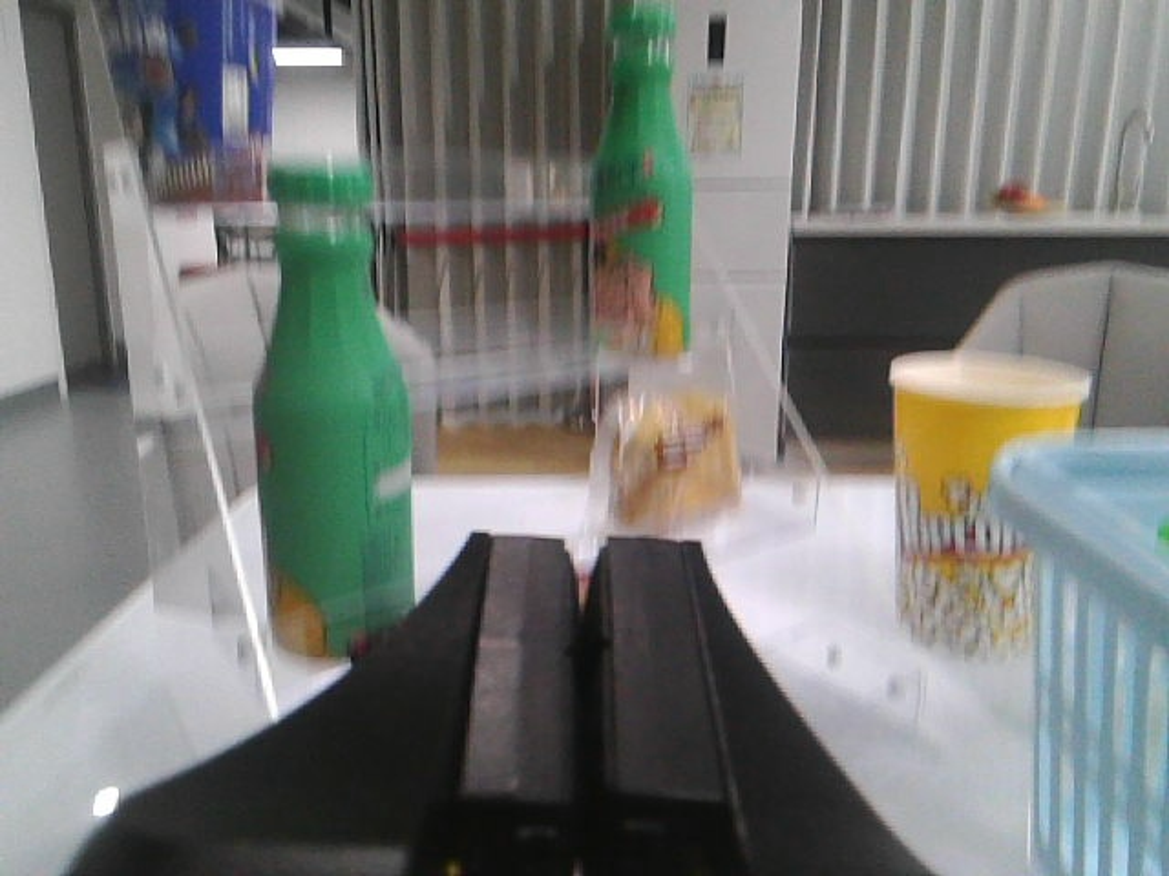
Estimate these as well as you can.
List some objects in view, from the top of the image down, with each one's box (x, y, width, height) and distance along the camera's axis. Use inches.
green bottle: [592, 2, 100, 354]; 21.2 in
green bottle: [254, 164, 161, 491]; 14.6 in
gray chair: [957, 263, 212, 164]; 65.3 in
clear plastic snack bag: [590, 334, 152, 204]; 19.1 in
yellow cup: [890, 352, 200, 303]; 23.0 in
light blue plastic basket: [990, 431, 179, 445]; 12.7 in

